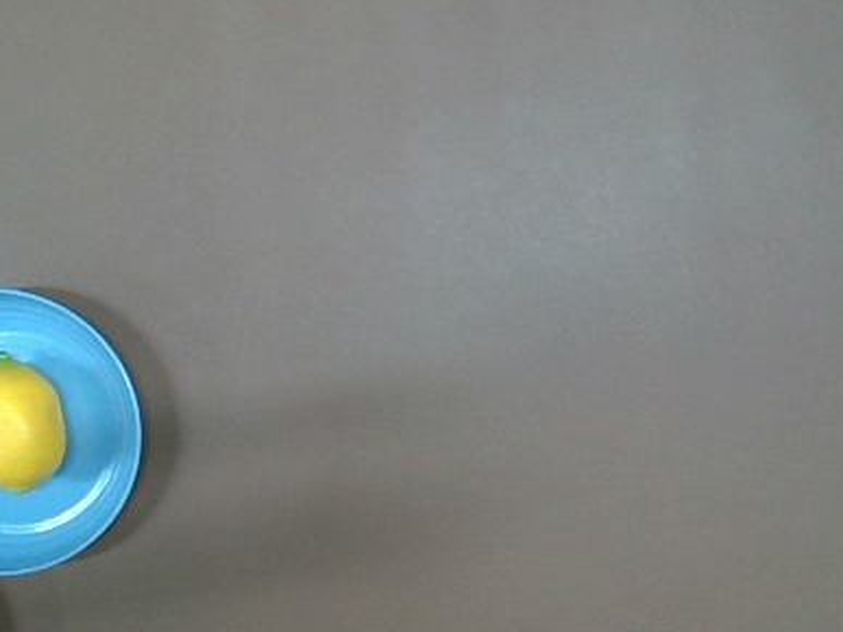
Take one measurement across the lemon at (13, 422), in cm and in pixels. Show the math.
Actual size ≈ 8.5 cm
Opposite edges: (13, 360), (13, 491)
Size in the image = 491 − 360 = 131 px
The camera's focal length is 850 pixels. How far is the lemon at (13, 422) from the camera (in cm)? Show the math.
Depth = focal length × actual size / size in the image = 850 × 8.5 / 131 = 55.2 cm
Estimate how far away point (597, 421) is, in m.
0.601
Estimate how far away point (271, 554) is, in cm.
60.2
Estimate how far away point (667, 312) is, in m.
0.597
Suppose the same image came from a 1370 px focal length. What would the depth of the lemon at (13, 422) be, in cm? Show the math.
Depth = focal length × actual size / size in the image = 1370 × 8.5 / 131 = 88.9 cm
